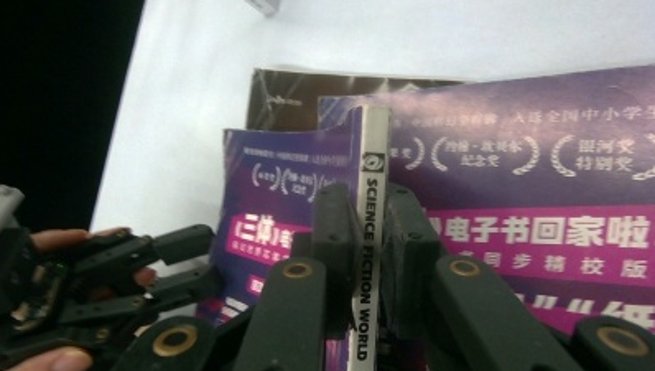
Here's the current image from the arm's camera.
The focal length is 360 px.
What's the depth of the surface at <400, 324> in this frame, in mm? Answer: 80 millimeters.
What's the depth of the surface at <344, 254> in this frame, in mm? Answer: 76 millimeters.
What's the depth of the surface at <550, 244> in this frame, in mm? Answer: 117 millimeters.
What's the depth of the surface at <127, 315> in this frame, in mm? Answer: 199 millimeters.
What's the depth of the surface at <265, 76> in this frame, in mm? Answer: 237 millimeters.
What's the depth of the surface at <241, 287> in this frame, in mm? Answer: 219 millimeters.
